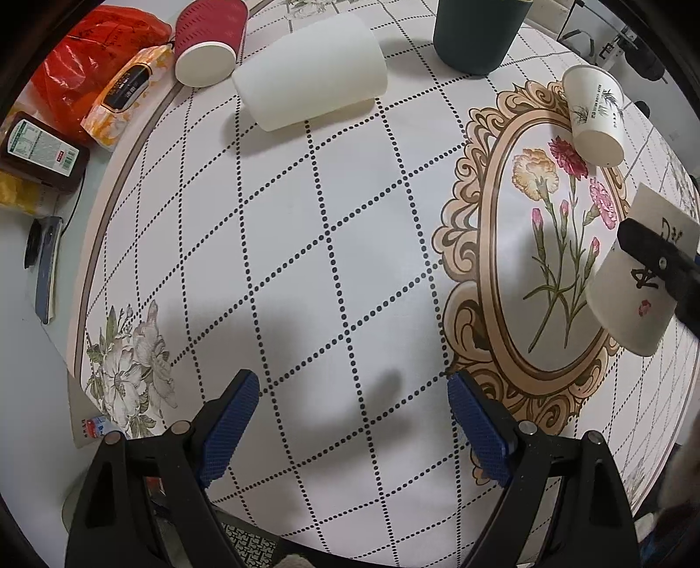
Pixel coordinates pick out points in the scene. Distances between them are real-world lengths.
| the point at [218, 305]–the point at [390, 181] distance | 0.221 m |
| camera-to-point at [456, 274] distance | 0.249 m |
| the point at [200, 139] z distance from camera | 0.275 m |
| sensor-to-point at [491, 256] distance | 0.247 m |
